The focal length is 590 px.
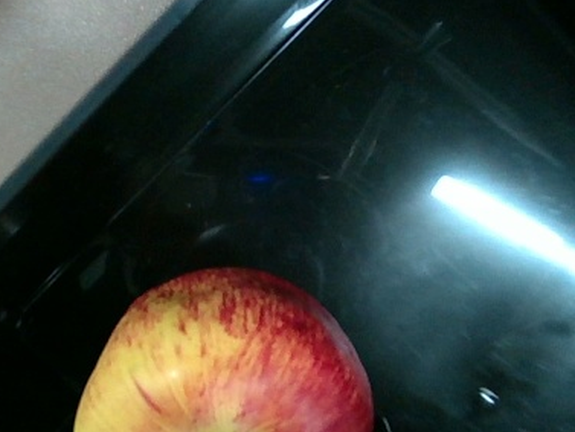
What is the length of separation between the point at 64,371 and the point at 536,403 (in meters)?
0.18

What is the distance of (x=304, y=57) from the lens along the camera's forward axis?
210 mm

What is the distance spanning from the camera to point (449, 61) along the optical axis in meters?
0.21

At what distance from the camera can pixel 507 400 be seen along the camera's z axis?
0.22 meters

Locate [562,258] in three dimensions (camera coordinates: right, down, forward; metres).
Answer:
(0.101, 0.016, 0.220)

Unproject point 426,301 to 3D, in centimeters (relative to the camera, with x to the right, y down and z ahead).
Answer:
(5.1, 3.2, 22.0)

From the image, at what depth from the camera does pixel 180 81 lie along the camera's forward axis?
0.15 m

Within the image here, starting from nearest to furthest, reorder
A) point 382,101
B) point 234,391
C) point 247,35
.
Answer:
1. point 234,391
2. point 247,35
3. point 382,101

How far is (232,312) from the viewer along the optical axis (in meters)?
0.13

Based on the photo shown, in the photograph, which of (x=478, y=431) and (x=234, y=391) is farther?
(x=478, y=431)

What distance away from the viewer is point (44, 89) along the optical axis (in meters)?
0.21

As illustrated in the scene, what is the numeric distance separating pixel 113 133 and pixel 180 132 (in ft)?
0.22

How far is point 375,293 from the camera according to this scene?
0.22 metres

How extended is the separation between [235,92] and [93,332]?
0.339 ft

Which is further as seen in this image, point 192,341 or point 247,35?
point 247,35

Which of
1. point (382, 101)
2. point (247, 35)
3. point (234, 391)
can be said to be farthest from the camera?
point (382, 101)

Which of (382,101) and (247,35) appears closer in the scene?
(247,35)

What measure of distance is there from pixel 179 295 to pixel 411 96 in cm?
12.0

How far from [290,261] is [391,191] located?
44 mm

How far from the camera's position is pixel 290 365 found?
12.4 centimetres

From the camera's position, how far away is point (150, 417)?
11.9 cm

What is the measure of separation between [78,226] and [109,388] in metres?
0.09

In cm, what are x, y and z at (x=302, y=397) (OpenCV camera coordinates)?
(0.3, 3.8, 12.4)
